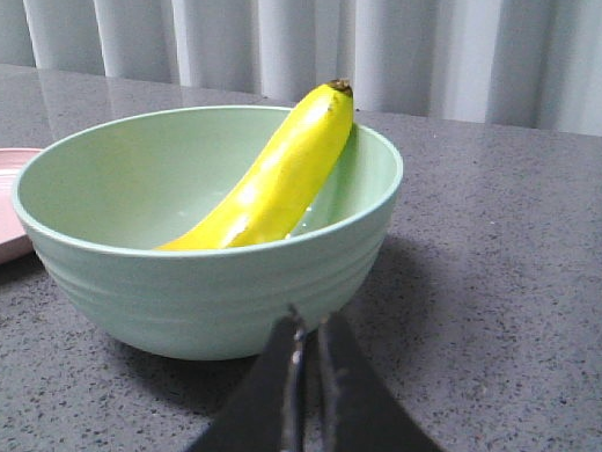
<question>At what distance from the camera does the spot at [285, 13] appear? Round it.</question>
<answer>The spot at [285, 13] is at a depth of 27 in.</answer>
<question>Could you check if the spot at [274, 78] is closer to the camera than 60 in? Reply YES or NO.</question>
<answer>YES.</answer>
<question>Can you tell how far the spot at [323, 99] is from the camera? Round it.</question>
<answer>The estimated depth of the spot at [323, 99] from the camera is 13 in.</answer>
<question>What distance separates the spot at [493, 5] from the camera? Round it.</question>
<answer>The spot at [493, 5] appears at a camera distance of 23 in.</answer>
<question>Taking the spot at [296, 194] as the closer one, how much farther is the spot at [147, 66]? Round it.</question>
<answer>The spot at [147, 66] is more remote from the camera than the spot at [296, 194] by 19 in.</answer>
<question>In this picture, how far from the camera is the spot at [148, 135]? Round it.</question>
<answer>The spot at [148, 135] is at a depth of 15 in.</answer>
